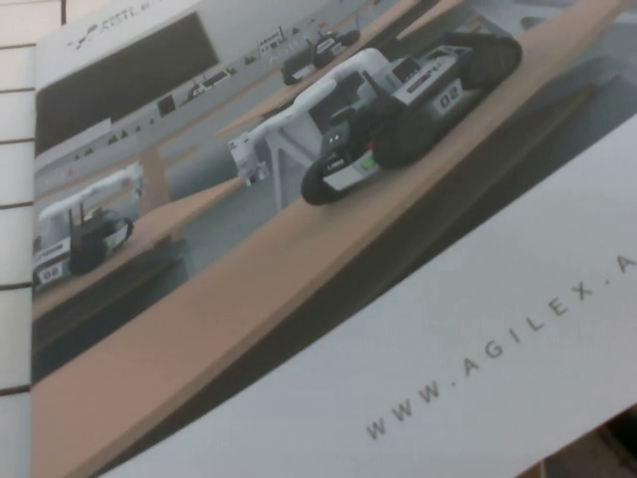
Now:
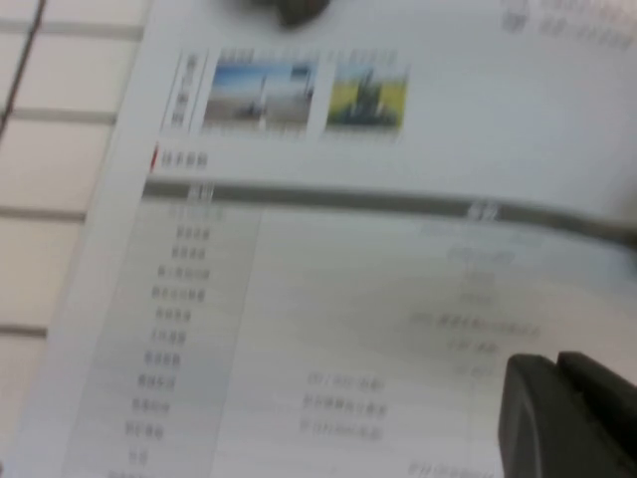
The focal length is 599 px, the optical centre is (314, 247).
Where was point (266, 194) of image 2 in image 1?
out of view
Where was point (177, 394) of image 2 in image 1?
out of view
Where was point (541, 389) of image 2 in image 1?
on the gripper
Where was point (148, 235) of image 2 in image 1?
out of view
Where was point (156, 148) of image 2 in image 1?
out of view
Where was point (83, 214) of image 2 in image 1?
out of view
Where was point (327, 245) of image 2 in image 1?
out of view
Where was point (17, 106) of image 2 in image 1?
out of view
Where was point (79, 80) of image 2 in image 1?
out of view
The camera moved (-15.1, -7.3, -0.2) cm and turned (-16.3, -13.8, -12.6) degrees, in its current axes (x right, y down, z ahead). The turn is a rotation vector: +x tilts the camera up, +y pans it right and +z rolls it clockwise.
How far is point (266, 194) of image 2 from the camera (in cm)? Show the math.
Same point in image 1: out of view, so can't triangulate
Depth ~ 21.4 cm
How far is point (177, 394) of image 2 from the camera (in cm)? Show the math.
Same point in image 1: out of view, so can't triangulate
Depth ~ 19.1 cm
